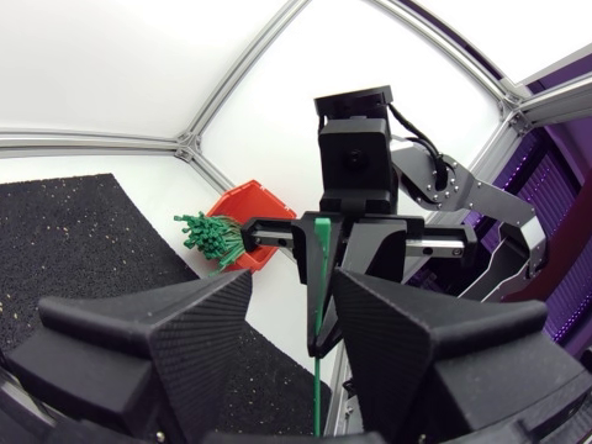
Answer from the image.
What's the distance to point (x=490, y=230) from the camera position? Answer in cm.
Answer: Roughly 205.2 cm.
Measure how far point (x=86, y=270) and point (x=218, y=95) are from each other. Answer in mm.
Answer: That's roughly 648 mm.
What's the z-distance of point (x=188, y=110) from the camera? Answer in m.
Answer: Roughly 0.731 m.
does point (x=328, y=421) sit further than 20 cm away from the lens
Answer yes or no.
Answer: Yes.
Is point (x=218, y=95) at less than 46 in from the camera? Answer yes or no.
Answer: Yes.
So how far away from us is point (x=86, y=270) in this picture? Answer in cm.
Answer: Around 29.0 cm.
